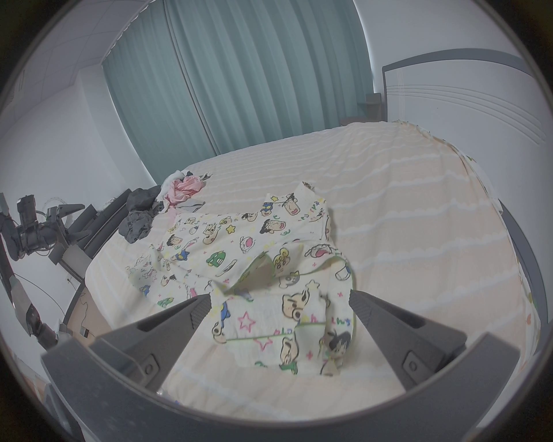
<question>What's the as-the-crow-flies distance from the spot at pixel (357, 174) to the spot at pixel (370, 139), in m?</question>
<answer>Roughly 0.207 m in a straight line.</answer>
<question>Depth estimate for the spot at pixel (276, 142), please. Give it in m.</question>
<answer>Roughly 1.080 m.</answer>
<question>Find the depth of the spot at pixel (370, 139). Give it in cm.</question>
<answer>Approximately 43.4 cm.</answer>
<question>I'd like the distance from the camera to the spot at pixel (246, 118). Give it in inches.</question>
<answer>Maybe 51.4 in.</answer>
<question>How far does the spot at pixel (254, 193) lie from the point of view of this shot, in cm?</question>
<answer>Looks like 52.4 cm.</answer>
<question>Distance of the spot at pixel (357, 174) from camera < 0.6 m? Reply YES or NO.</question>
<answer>YES</answer>
